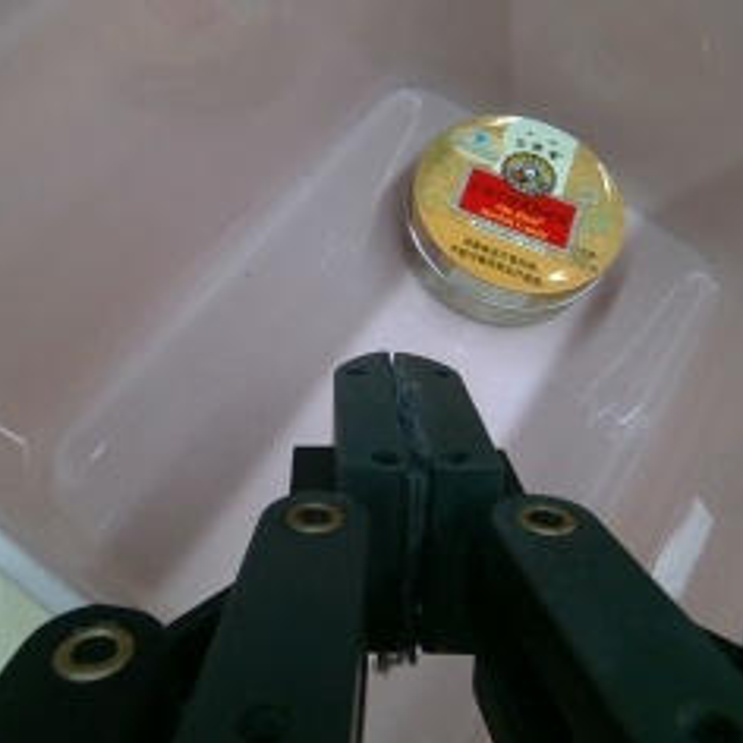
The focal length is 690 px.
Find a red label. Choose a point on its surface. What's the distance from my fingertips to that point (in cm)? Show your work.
Where the fingertips would meet: at (391, 423), depth ≈ 11.4 cm
Red label: at (539, 215), depth ≈ 21.5 cm
Forward = object depth - fingertip depth = 21.5 - 11.4 = 10.1 cm
Right of the fingertips ≈ 5.5 cm
Down from the fingertips ≈ -5.9 cm
Total distance = √(forward² + right² + down²) = √(10.1² + 5.5² + (-5.9)²) = 12.9 cm
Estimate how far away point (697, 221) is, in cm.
23.6
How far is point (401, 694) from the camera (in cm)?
18.1
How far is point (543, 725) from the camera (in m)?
0.065
